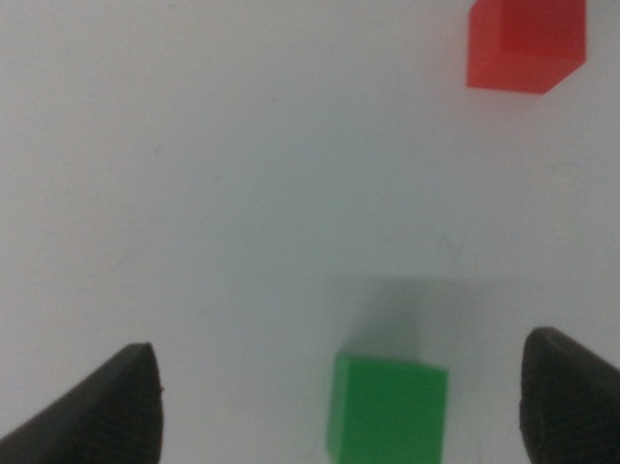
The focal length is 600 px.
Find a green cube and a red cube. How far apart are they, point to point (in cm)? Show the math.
Green cube: at (388, 407), depth ≈ 29.1 cm
Red cube: at (527, 40), depth ≈ 31.7 cm
Difference in the image plane ≈ 20.2 cm
Depth difference = 31.7 - 29.1 = 2.6 cm
Total distance = √(difference in the image plane² + depth difference²) = √(20.2² + 2.6²) = 20.4 cm
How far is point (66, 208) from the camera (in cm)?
32.8
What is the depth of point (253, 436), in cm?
32.3
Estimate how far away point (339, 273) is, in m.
0.341
